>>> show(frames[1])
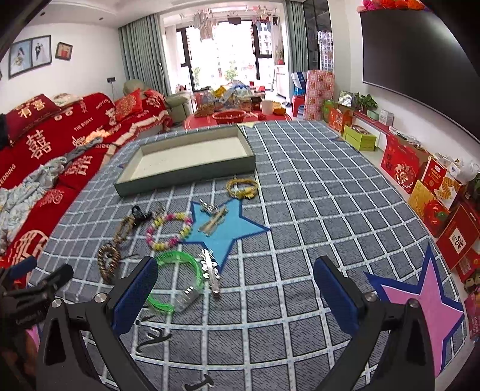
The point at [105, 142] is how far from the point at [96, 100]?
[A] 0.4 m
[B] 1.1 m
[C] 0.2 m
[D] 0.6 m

B

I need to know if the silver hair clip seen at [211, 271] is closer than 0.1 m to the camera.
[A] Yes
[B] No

B

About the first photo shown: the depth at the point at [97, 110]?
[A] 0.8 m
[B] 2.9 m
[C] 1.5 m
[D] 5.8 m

C

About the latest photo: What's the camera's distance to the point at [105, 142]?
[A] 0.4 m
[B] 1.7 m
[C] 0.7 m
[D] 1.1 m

D

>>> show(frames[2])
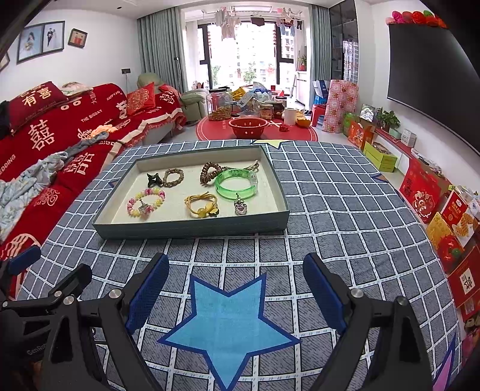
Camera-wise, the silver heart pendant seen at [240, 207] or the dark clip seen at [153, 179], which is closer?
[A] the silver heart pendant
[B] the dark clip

A

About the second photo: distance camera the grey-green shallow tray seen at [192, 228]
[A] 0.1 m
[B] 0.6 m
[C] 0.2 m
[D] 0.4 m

C

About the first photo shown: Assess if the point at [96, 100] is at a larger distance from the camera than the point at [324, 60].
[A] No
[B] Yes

A

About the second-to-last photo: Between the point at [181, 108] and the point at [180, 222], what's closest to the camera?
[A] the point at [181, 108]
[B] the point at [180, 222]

B

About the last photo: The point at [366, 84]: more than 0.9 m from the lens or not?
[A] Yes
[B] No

A

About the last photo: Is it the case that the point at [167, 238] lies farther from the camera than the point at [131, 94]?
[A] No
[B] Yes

A

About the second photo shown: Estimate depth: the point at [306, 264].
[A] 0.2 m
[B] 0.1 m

B

